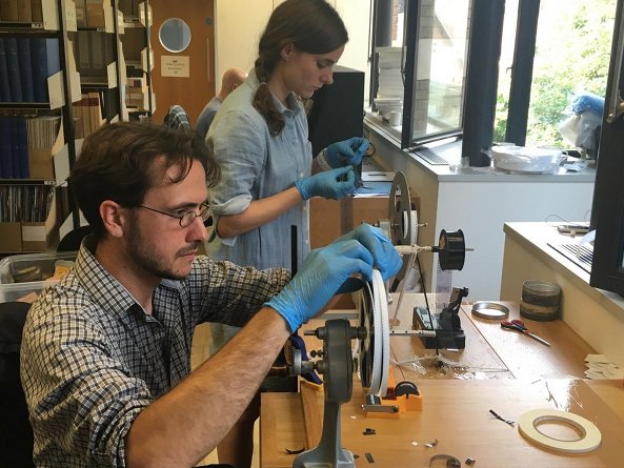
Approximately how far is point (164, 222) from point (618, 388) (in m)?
1.04

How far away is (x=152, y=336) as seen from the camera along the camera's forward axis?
1.26 metres

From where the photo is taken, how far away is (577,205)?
9.43ft

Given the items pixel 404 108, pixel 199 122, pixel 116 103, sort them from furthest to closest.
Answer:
pixel 116 103
pixel 404 108
pixel 199 122

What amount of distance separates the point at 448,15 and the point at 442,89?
0.41 m

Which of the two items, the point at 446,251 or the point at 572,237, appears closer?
the point at 446,251

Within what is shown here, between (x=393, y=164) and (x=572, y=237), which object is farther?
(x=393, y=164)

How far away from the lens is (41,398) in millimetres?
969

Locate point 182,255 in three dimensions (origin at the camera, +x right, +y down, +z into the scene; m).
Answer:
(-0.23, 0.04, 1.20)

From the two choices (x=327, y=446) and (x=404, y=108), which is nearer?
(x=327, y=446)

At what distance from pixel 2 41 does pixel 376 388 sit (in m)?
2.65

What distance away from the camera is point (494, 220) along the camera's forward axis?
9.54ft

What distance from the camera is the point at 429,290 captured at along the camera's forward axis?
2.67 m

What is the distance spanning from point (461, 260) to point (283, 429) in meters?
0.61

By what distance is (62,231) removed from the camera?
3442mm

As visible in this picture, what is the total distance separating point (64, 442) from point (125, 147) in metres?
0.49

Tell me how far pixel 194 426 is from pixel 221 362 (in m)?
0.11

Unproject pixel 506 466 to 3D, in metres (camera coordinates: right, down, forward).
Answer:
(0.34, 0.40, 1.18)

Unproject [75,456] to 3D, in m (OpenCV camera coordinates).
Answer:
(-0.36, 0.34, 1.02)

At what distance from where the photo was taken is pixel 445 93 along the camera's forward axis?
3.92 metres

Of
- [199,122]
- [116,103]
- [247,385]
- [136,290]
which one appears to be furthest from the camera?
[116,103]

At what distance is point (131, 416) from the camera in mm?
904

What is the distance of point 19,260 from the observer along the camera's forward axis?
2454 millimetres
